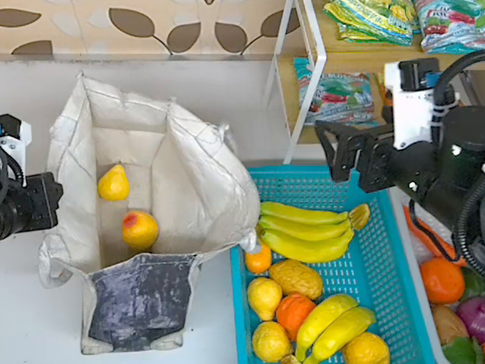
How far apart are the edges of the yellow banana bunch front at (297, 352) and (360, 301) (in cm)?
14.1
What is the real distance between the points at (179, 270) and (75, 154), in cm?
22.9
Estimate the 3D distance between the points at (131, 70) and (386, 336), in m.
0.718
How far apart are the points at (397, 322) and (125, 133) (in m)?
0.515
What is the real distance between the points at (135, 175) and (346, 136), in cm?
53.3
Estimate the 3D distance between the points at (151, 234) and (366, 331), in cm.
35.8
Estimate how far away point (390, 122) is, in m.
0.668
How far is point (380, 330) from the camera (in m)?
0.840
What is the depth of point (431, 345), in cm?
74.6
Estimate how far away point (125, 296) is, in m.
0.721
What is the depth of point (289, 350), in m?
0.805
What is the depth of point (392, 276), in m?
0.831
